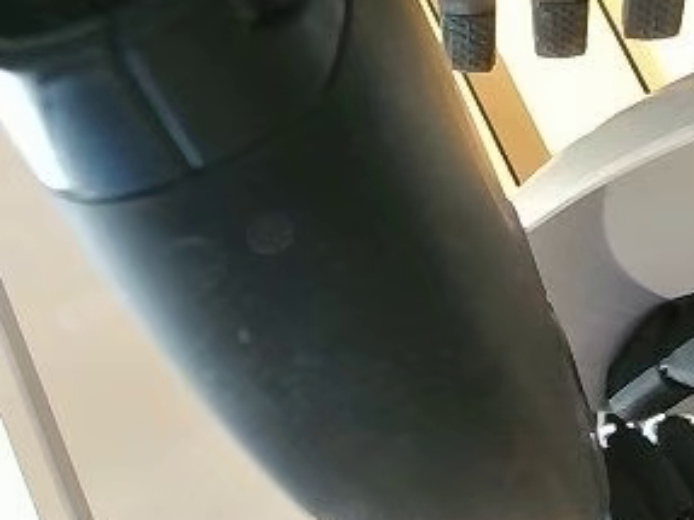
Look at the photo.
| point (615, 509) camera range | 0.26 meters. |
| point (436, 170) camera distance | 0.06 meters. |
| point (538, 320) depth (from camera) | 0.08 meters. |
